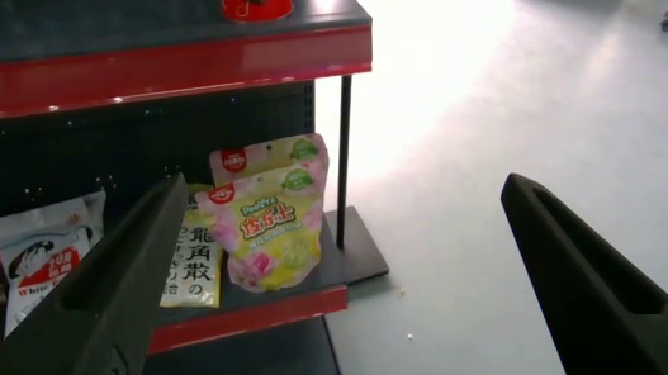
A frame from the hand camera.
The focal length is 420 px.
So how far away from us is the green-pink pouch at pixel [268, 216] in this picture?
58.3 cm
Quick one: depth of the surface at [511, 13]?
260.0 cm
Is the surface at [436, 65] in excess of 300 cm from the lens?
no
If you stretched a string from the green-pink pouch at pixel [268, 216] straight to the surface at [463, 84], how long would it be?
168.4 cm
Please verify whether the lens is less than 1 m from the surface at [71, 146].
yes
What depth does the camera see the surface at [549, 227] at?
10.5 cm
